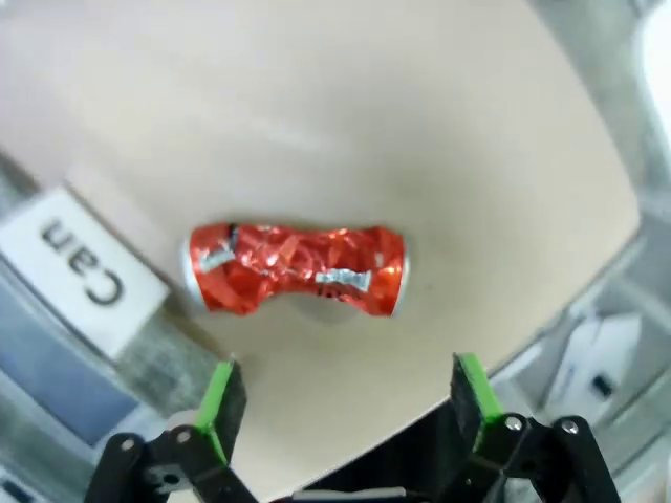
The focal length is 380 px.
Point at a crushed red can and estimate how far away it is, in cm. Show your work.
Location: (238, 266)
Edge pixels: (183, 268), (407, 272)
Size in the image = √((407 − 183)² + (272 − 268)²) = 224 px
Real size ≈ 12.2 cm
Distance from the camera = focal length × real size / size in the image = 380 × 12.2 / 224 = 20.7 cm
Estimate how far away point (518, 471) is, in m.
0.091
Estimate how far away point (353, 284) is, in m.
0.204
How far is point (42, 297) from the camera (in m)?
0.168
